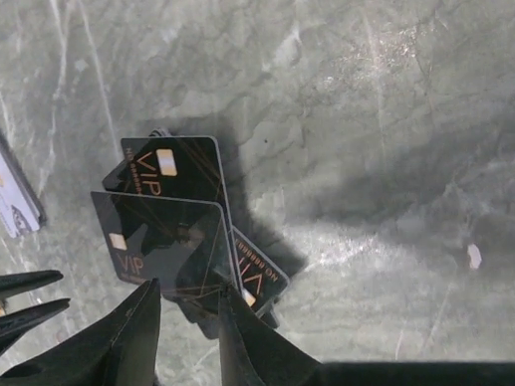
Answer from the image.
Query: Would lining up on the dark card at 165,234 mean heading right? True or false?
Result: false
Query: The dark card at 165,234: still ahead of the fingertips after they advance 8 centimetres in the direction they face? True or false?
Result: false
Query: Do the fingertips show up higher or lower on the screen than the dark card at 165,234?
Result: lower
